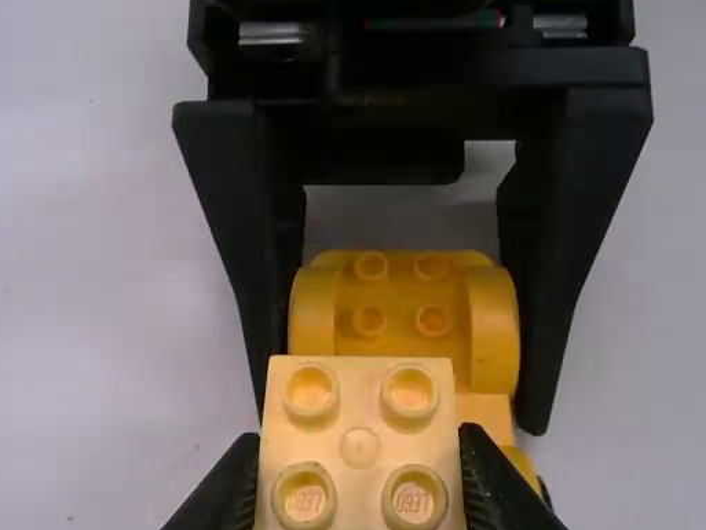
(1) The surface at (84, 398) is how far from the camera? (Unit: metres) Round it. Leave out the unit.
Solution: 0.16
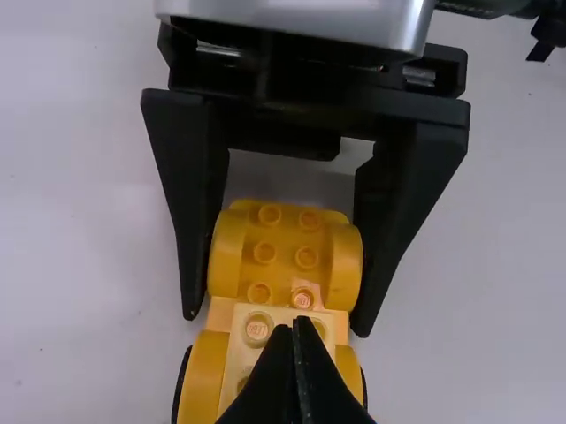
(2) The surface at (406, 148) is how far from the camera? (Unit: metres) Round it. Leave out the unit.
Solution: 0.11
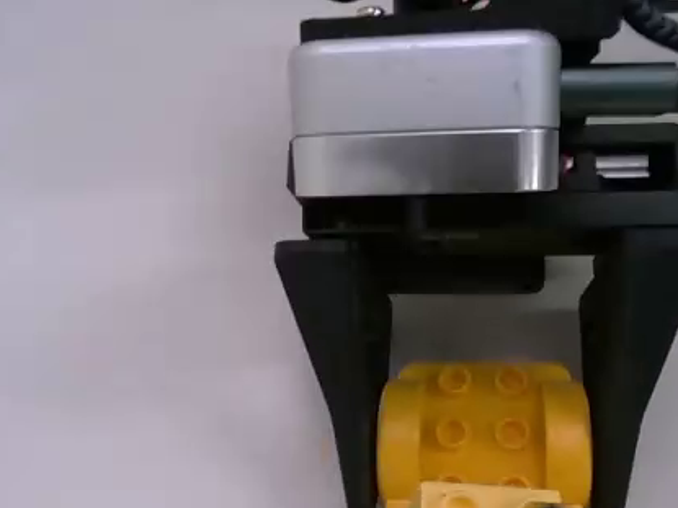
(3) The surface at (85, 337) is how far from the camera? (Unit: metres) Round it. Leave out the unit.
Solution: 0.24
